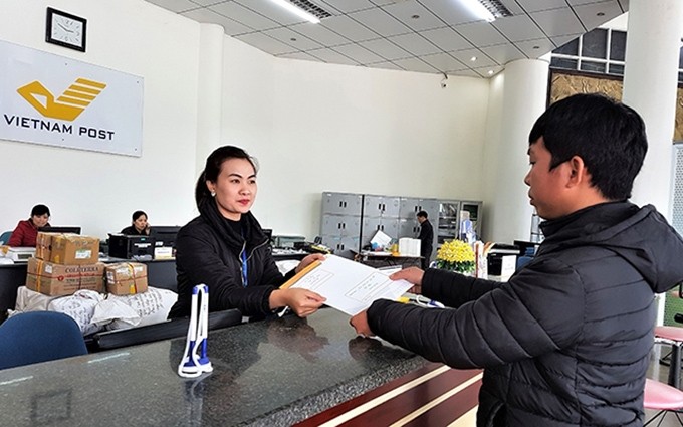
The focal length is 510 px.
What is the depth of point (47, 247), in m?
3.729
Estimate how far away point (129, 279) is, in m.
3.701
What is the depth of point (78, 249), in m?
3.648
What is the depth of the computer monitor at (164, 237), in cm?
503.1
